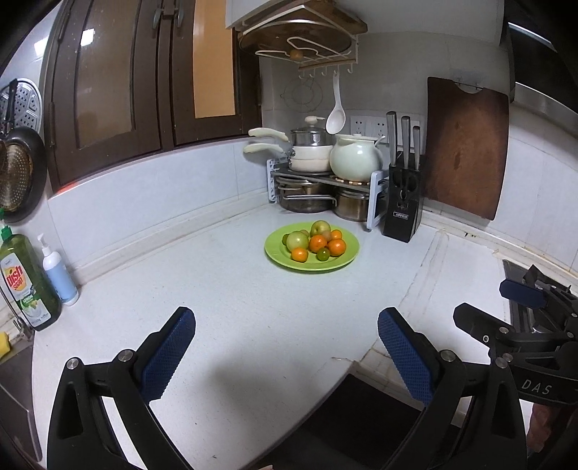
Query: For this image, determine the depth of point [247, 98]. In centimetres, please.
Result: 68.5 cm
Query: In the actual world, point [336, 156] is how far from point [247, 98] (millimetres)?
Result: 426 mm
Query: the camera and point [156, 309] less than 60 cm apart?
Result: Yes
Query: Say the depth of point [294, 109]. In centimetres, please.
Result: 70.6 cm
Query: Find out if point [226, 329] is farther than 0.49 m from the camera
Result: No
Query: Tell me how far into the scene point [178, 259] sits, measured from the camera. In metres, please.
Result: 0.508 m
